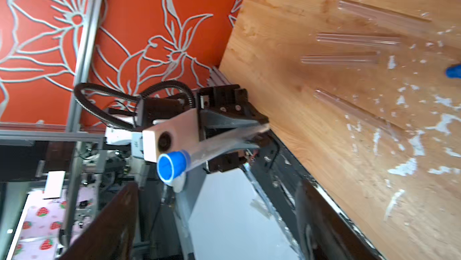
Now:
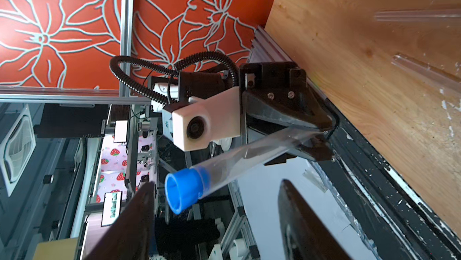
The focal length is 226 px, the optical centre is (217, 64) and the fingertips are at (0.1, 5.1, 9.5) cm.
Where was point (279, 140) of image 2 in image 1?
[231, 137]
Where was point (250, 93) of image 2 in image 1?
[207, 110]
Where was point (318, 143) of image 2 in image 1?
[261, 138]
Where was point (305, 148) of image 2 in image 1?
[251, 141]
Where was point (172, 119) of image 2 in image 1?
[143, 137]
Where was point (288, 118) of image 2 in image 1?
[237, 120]
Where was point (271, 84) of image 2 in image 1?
[222, 102]
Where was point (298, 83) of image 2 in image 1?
[242, 100]
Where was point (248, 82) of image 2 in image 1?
[203, 102]
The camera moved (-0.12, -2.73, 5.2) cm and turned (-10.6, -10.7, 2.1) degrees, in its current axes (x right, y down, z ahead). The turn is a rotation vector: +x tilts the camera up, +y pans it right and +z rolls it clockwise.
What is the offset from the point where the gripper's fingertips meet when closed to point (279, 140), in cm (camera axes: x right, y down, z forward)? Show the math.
In image 1: (231, 137)
Lens distortion: small
With the camera's turn undone = (231, 137) rotated by (10.6, 10.7, -2.1) degrees = (275, 93)
Shift in y = 93 − 140 = -47 px
Pixels from centre = 93 − 64 = 29 px
Depth = (focal length × move down − pixels from centre × move ahead) / shift = (226 × (-2.73) − 29 × 5.2) / (-47) = (-616.98 − 150.8) / (-47) = -767.78 / (-47) = 16.3 cm
Right of the camera ≈ 4.4 cm
Down from the camera ≈ 5.1 cm
Offset = (right, down, depth) − fingertips = (4.4, 5.1, 16.3) − (0.1, 5.1, 9.5) = (4.3, 0.0, 6.8) cm
If I closed now, would that point be between the fingertips? no
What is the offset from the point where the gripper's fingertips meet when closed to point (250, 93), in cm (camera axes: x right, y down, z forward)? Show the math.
In image 1: (207, 110)
Lens distortion: small, but non-square pixels can throw off triangulation
Estimated depth ≈ 19.7 cm
Right of the camera = (x − centre x) × depth / focal length = (250 − 217) × 19.7 / 226 = 2.9 cm
Down from the camera = (y − centre y) × depth / focal length = (93 − 64) × 19.7 / 226 = 2.5 cm
Offset = (right, down, depth) − fingertips = (2.9, 2.5, 19.7) − (0.1, 5.1, 9.5) = (2.8, -2.6, 10.2) cm
If I closed now, would that point be between the fingertips? no
